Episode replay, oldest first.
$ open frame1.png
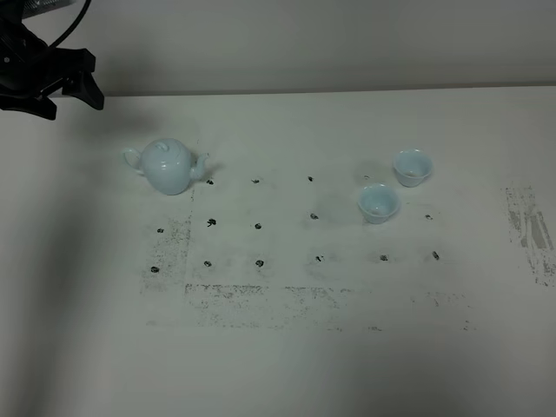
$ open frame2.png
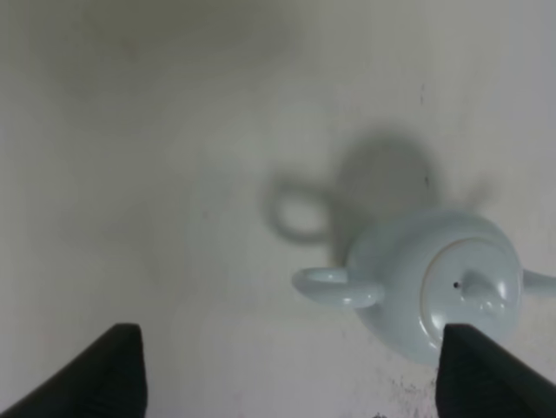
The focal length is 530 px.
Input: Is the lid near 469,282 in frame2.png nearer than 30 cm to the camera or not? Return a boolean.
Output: True
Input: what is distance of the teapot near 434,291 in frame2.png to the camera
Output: Roughly 21.6 cm
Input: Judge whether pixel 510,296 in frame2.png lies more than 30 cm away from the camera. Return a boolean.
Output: False
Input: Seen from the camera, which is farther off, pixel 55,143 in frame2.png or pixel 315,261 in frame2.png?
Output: Pixel 315,261 in frame2.png
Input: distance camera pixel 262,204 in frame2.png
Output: Roughly 26.4 cm
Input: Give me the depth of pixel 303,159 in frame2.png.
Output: Roughly 26.9 cm
